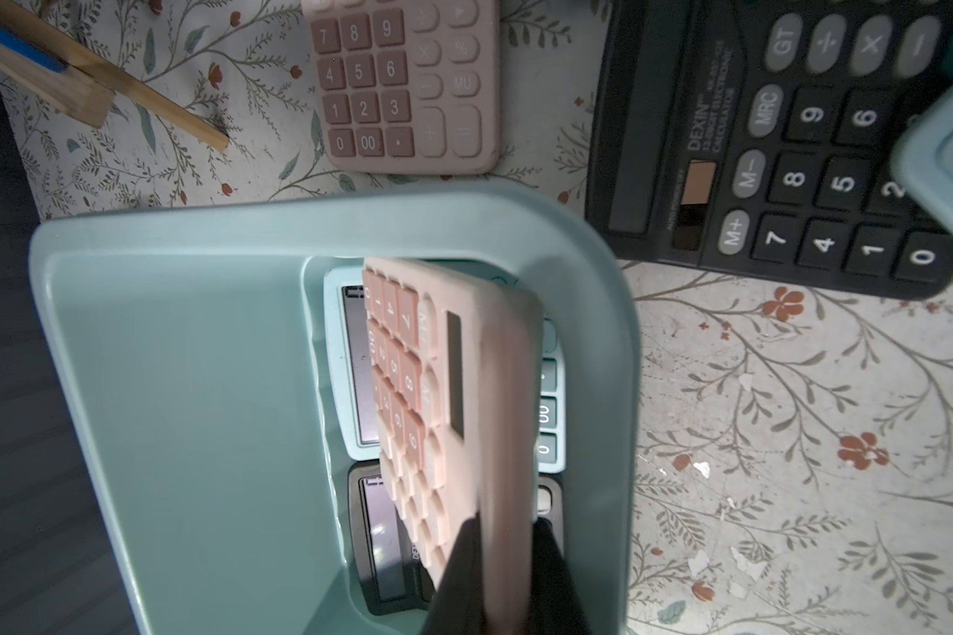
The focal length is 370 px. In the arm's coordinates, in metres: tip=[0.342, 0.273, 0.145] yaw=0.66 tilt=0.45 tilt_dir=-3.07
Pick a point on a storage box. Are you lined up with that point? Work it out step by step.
Storage box: pixel (339, 213)
Spot straight below the gripper: (599, 370)
Gap right in the image ≈ -0.036 m
Gap up in the image ≈ 0.075 m
Image right, in the arm's axes = (cos(yaw), sin(yaw)) = (cos(0.66), sin(0.66)) = (0.790, 0.613)
Image up, in the arm's axes = (-sin(yaw), cos(yaw)) = (-0.613, 0.790)
Move = gap right * image right + gap up * image up = -0.036 * (0.790, 0.613) + 0.075 * (-0.613, 0.790) = (-0.074, 0.037) m
Goal = tip + move = (0.342, 0.273) + (-0.074, 0.037) = (0.268, 0.310) m
Length of the move = sqrt((-0.074)^2 + 0.037^2) = 0.083 m
Lined up (within 0.02 m)? 0.083 >= 0.02, so no
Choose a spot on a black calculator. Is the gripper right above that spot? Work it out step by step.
Black calculator: pixel (772, 172)
Spot straight below the gripper: (599, 370)
Gap right in the image ≈ 0.067 m
Gap up in the image ≈ 0.095 m
Image right, in the arm's axes = (cos(yaw), sin(yaw)) = (cos(0.66), sin(0.66)) = (0.790, 0.613)
Image up, in the arm's axes = (-sin(yaw), cos(yaw)) = (-0.613, 0.790)
Move = gap right * image right + gap up * image up = 0.067 * (0.790, 0.613) + 0.095 * (-0.613, 0.790) = (-0.005, 0.116) m
Goal = tip + move = (0.342, 0.273) + (-0.005, 0.116) = (0.337, 0.389) m
Length of the move = sqrt((-0.005)^2 + 0.116^2) = 0.116 m
Lined up (within 0.02 m)? 0.116 >= 0.02, so no
